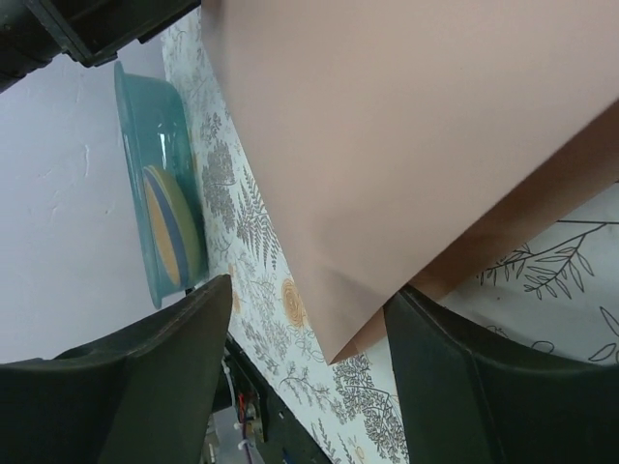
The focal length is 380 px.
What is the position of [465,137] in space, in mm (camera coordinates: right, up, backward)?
(49, 31, -120)

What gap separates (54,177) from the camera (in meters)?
0.643

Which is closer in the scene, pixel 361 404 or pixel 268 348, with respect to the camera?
pixel 361 404

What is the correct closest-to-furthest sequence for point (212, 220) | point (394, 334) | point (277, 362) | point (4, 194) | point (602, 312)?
1. point (602, 312)
2. point (394, 334)
3. point (277, 362)
4. point (212, 220)
5. point (4, 194)

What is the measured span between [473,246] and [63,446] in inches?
4.84

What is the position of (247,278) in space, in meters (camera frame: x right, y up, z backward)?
(-0.067, -0.045, -0.406)

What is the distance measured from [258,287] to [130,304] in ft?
1.549

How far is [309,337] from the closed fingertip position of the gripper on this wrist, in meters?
0.150

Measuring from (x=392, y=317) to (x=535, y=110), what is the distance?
3.09 inches

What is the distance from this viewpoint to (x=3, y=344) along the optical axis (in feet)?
2.115

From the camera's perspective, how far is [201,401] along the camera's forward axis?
11.0cm

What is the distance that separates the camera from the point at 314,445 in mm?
315

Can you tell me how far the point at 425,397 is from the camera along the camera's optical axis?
0.319ft

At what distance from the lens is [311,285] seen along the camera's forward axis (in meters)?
0.228

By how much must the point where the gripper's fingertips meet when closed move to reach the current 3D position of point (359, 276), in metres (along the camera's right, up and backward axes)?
(0.025, 0.000, -0.031)

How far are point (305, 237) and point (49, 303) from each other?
649mm

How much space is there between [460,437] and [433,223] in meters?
0.079

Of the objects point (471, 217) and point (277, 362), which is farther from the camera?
point (277, 362)

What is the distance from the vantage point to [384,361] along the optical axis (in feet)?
0.673

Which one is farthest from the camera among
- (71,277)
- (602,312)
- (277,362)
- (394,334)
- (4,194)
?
(71,277)

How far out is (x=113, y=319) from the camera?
0.723m

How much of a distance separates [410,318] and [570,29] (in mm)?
83

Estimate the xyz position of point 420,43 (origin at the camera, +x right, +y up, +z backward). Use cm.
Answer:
(3.8, 6.7, -13.0)

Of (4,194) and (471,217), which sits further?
(4,194)

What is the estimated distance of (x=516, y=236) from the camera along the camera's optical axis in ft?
0.395

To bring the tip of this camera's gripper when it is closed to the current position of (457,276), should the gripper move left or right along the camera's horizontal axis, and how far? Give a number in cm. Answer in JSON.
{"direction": "right", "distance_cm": 5.7}

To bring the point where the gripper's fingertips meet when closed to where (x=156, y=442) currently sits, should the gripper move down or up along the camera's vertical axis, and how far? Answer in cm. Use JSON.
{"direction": "down", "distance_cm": 2.4}
